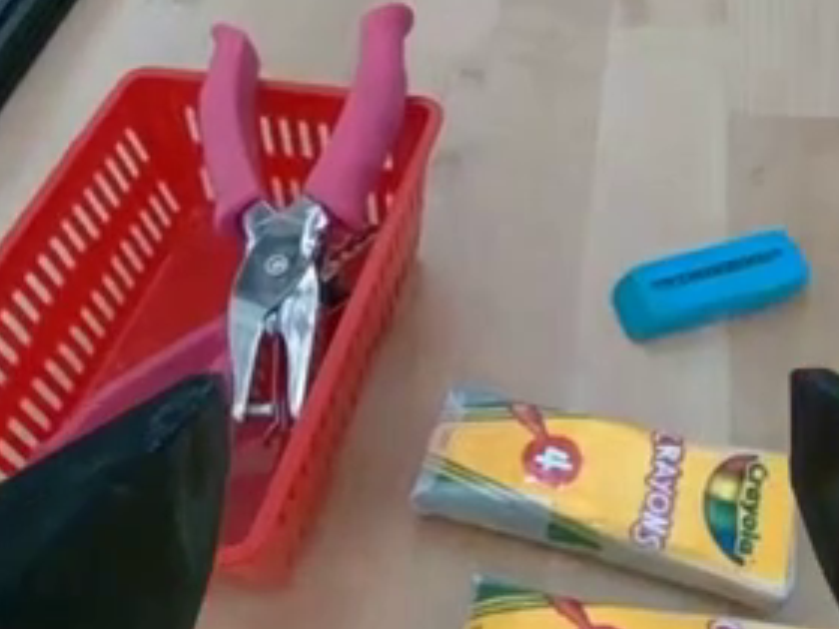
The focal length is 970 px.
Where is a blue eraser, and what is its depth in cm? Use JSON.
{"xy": [699, 286], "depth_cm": 29.4}
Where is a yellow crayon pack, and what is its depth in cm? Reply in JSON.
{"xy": [573, 480], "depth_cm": 24.6}
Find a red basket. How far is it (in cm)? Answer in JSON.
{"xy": [100, 286], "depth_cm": 31.0}
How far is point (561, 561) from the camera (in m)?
0.255
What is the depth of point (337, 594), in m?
0.256
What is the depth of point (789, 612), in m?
0.239
